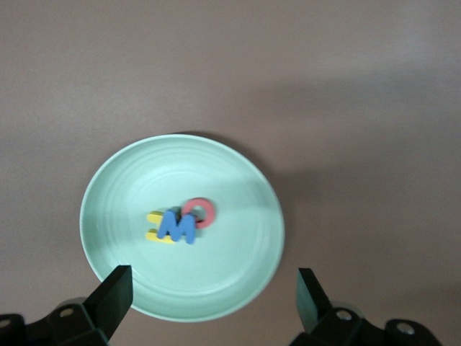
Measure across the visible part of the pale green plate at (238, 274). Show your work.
Actual size ≈ 19.9 cm
Edge pixels: (104, 162), (261, 292)
Apparent size = √((261 − 104)² + (292 − 162)²) = 204 px
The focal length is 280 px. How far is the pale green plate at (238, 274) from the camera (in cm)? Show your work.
Depth = focal length × actual size ÷ apparent size = 280 × 19.9 ÷ 204 = 27.3 cm
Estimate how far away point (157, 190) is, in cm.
28.5
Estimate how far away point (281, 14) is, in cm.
25.0
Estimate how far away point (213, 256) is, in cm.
30.0
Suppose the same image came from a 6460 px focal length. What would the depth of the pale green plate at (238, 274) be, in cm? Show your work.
Depth = focal length × actual size ÷ apparent size = 6460 × 19.9 ÷ 204 = 630.2 cm
